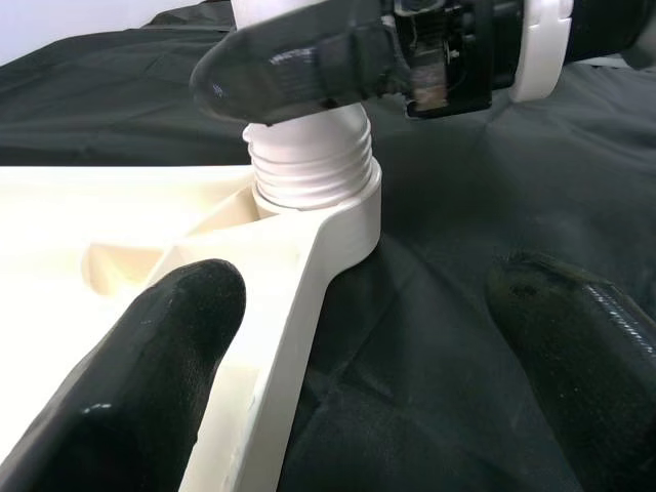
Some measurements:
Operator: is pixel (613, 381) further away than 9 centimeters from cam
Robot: No.
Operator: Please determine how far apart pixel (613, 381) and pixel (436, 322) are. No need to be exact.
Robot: 13 centimeters.
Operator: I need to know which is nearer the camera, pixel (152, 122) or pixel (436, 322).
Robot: Pixel (436, 322).
